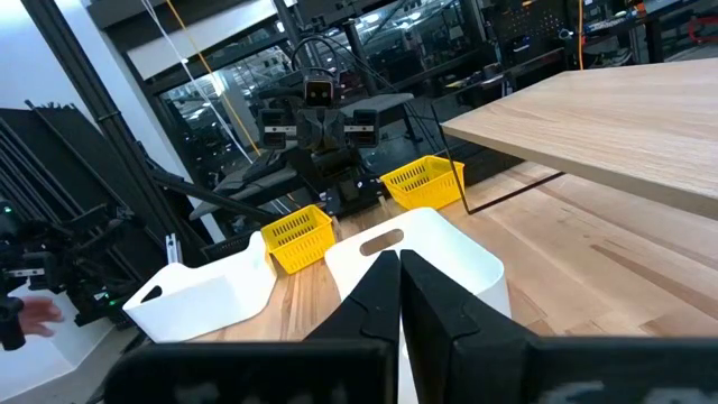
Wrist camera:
* **sensor-to-point at (270, 163) distance:** 51.1 in
* **distance camera to the point at (678, 127):** 8.8 in
* **Euclidean the point at (255, 64)–the point at (678, 127):** 126.7 in
* **the point at (270, 163) → the point at (154, 223) length:** 22.2 in
